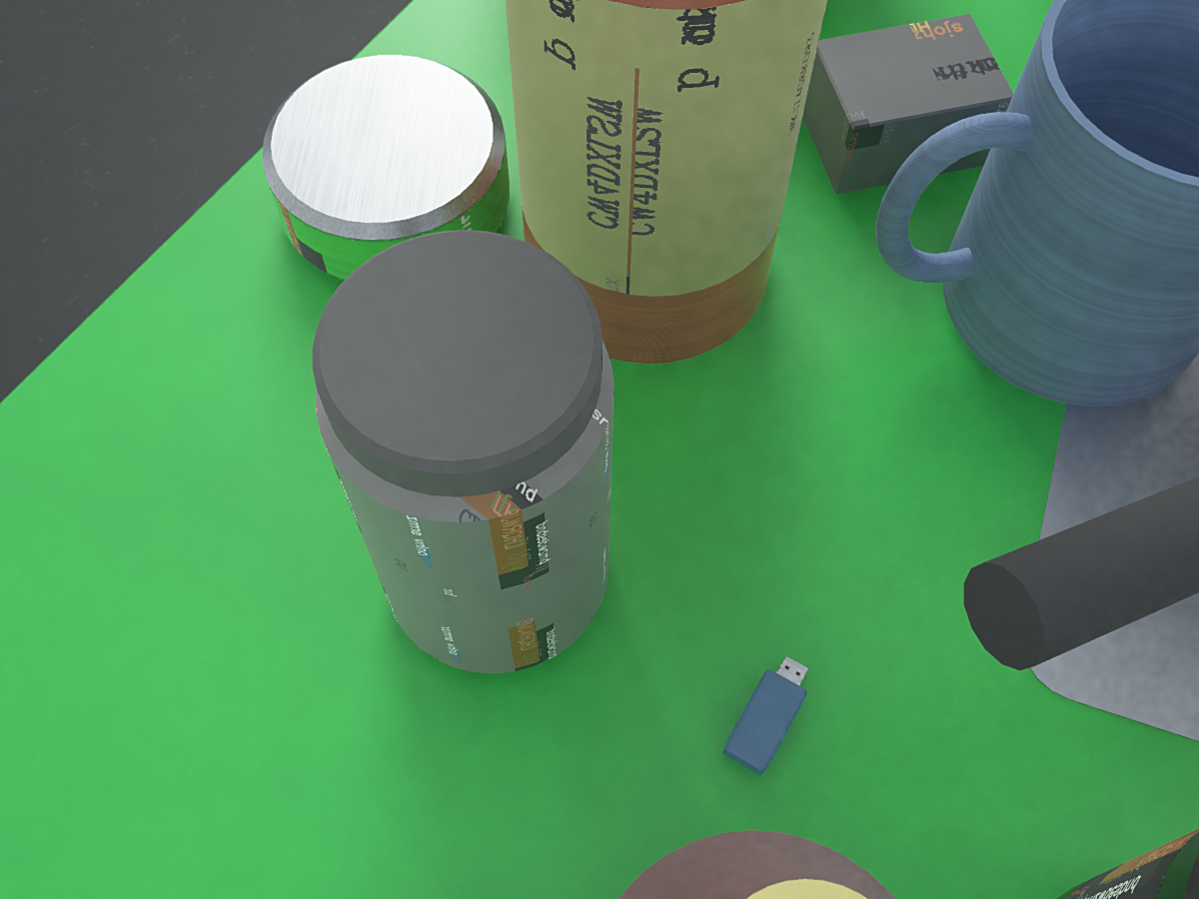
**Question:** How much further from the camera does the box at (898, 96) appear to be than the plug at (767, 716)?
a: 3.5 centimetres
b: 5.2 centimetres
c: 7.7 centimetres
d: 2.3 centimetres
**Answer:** c

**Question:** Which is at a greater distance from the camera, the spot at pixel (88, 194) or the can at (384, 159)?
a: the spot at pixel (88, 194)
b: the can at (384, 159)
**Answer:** a

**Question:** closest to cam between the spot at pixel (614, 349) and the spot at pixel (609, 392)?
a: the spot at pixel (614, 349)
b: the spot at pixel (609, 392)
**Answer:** b

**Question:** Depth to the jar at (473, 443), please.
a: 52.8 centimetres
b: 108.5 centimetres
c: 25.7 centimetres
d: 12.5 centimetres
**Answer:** c

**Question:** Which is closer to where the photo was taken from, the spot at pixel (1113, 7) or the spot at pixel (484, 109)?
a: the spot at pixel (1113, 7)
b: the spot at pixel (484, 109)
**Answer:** a

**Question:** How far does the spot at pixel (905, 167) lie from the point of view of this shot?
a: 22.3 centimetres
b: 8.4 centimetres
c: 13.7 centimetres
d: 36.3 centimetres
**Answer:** d

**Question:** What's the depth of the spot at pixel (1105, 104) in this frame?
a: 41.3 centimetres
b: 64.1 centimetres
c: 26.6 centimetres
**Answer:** a

